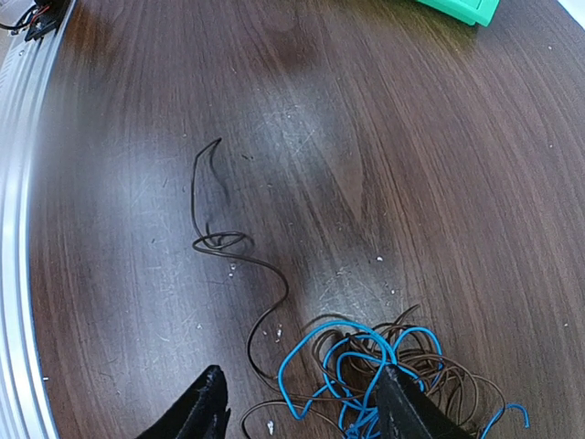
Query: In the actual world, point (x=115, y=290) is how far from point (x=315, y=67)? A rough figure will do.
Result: ~22cm
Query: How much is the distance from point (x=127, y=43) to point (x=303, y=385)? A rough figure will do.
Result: ~34cm
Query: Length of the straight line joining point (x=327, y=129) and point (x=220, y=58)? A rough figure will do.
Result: ~12cm
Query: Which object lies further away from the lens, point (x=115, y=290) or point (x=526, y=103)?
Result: Point (x=526, y=103)
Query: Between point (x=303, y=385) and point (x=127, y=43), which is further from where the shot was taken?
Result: Point (x=127, y=43)
